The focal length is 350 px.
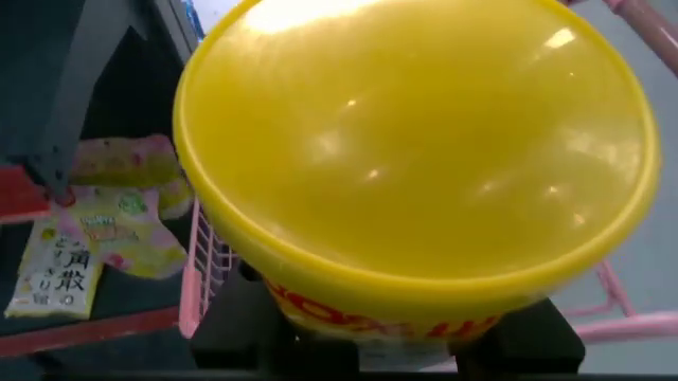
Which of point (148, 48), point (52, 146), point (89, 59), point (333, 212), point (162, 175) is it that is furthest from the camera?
point (162, 175)

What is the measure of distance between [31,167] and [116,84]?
28.8 cm

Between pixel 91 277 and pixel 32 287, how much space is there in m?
0.09

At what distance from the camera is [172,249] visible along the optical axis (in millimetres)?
547

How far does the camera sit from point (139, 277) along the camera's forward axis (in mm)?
597

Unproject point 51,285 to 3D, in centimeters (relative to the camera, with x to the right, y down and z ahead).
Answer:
(-47.0, 15.5, 56.8)

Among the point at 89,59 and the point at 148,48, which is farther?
the point at 148,48

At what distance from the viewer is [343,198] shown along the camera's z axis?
0.173ft

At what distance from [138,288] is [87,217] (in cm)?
16.7

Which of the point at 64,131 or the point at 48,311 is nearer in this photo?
the point at 64,131

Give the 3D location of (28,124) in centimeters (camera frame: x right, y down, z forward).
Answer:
(-21.2, -4.6, 23.6)

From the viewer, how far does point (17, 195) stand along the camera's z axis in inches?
9.30

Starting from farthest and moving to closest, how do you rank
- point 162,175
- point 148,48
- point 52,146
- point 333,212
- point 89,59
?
point 162,175 → point 148,48 → point 89,59 → point 52,146 → point 333,212

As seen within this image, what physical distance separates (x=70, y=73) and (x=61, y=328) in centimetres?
49.5

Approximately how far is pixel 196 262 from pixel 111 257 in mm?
235

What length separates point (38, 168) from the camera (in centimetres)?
22.8

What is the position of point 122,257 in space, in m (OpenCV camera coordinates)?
(-0.337, 0.105, 0.543)

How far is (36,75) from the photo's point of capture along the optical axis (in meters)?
0.26

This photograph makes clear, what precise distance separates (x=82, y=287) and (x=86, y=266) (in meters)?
0.04

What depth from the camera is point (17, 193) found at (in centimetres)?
23.5

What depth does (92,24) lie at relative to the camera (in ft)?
1.02

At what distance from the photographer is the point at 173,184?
576mm

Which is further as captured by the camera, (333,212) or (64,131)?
(64,131)
